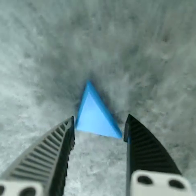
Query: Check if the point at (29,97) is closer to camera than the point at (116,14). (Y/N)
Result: N.
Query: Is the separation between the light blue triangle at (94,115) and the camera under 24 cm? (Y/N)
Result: Y.
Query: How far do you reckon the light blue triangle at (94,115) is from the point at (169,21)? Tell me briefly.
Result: About 6.9 cm.
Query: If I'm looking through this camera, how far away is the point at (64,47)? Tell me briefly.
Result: Looks like 10.6 cm.
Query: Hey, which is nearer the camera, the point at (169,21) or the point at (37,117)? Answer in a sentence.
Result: The point at (169,21) is the nearer one.
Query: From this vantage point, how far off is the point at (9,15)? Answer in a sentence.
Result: It's 9.5 cm away.
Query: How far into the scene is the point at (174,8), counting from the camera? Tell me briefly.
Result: 10.1 cm from the camera.
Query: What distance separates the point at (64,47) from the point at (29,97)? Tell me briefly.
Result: ~4.1 cm
